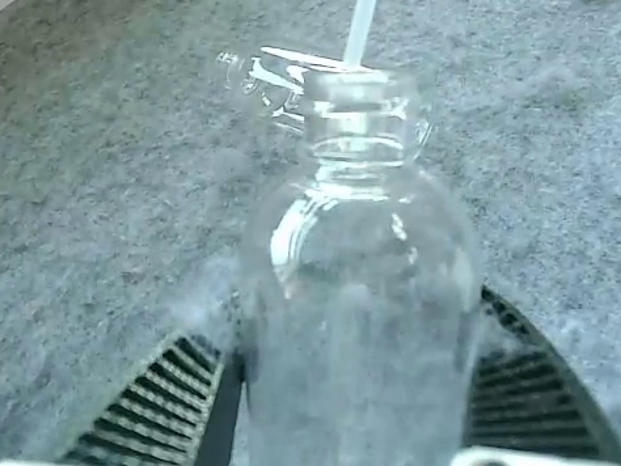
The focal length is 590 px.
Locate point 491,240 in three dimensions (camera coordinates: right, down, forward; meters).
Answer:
(0.068, 0.003, 0.227)

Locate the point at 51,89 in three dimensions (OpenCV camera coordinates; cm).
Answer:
(-15.6, -8.7, 34.9)

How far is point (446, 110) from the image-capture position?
276 mm

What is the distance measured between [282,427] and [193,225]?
0.156 meters

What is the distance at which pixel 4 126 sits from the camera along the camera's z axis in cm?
33.4

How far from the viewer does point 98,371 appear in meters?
0.220

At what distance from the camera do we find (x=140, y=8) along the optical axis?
1.283 ft

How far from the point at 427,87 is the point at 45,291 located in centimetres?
19.9

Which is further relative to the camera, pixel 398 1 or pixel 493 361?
pixel 398 1

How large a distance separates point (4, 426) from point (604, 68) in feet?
0.956

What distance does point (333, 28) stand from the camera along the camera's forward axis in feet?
1.102

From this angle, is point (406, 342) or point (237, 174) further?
point (237, 174)

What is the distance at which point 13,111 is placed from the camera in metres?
0.342

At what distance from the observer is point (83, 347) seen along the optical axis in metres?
0.228

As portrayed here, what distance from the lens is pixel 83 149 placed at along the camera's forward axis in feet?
1.008

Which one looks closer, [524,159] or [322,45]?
[524,159]

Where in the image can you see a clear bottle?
[360, 334]

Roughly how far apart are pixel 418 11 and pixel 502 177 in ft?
0.440
